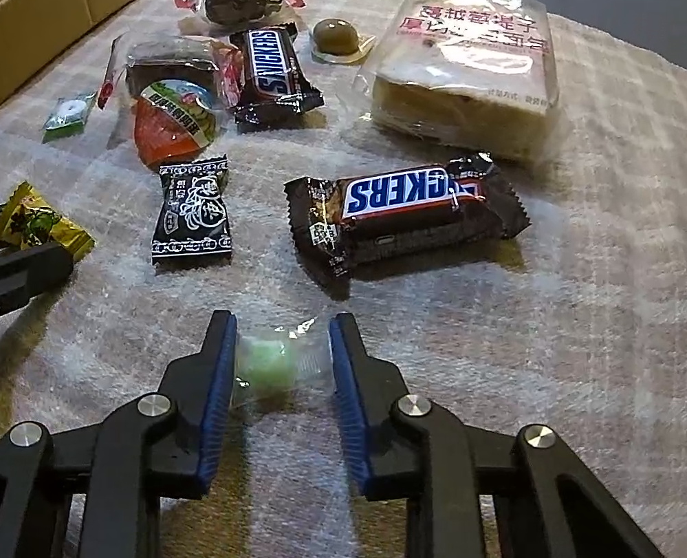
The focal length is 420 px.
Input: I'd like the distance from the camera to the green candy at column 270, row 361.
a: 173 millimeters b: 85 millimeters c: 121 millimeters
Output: c
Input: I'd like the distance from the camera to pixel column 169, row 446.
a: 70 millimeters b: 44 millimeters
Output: a
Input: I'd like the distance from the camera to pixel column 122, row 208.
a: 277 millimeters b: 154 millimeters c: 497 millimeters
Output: b
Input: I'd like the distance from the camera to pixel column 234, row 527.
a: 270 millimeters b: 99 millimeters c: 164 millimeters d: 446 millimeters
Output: b
